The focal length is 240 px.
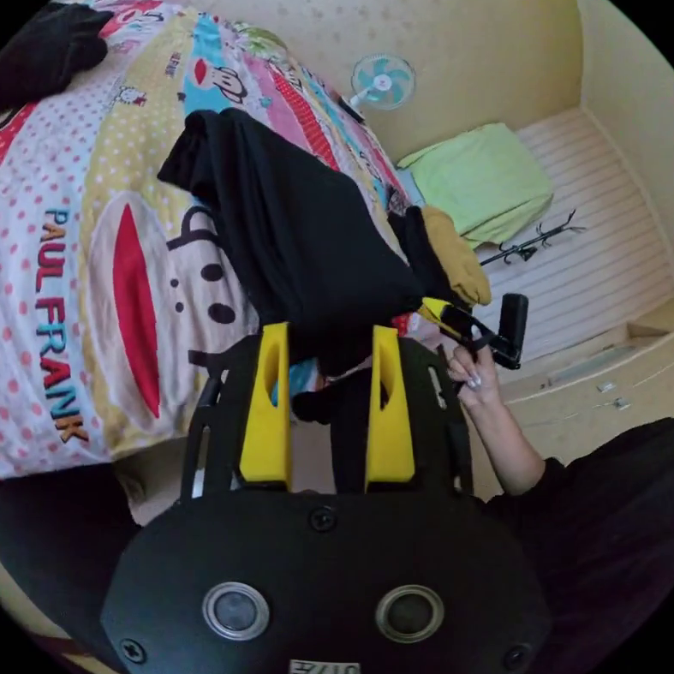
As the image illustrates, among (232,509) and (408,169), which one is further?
(408,169)

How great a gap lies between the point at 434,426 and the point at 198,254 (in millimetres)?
199

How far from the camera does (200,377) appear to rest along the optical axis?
0.16 metres

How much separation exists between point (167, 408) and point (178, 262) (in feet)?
0.36

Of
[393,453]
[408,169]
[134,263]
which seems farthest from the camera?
[408,169]

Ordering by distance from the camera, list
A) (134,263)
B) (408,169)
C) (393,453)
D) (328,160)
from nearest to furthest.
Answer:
(393,453), (134,263), (328,160), (408,169)

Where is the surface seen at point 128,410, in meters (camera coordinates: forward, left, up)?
(0.115, 0.134, -0.048)

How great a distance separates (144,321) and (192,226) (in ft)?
0.30

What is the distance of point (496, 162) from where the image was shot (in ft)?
4.30

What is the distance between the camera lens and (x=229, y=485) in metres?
0.06

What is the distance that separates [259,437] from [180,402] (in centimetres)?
11.5

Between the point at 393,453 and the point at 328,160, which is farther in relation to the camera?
the point at 328,160

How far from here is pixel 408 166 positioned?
1617mm

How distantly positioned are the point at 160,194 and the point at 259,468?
0.23m

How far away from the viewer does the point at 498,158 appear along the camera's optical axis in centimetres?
129.2

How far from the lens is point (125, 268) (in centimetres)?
12.3

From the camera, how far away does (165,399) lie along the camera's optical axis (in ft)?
0.45

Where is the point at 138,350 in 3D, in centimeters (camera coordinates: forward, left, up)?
(12.5, 12.9, -1.0)

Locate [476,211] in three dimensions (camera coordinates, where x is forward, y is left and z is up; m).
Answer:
(1.479, -1.049, 0.930)

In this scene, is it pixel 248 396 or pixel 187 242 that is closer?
pixel 248 396

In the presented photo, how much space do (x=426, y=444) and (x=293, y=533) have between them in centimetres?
4.8

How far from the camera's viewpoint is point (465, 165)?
141.8 cm

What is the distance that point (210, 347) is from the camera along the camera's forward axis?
0.540 ft
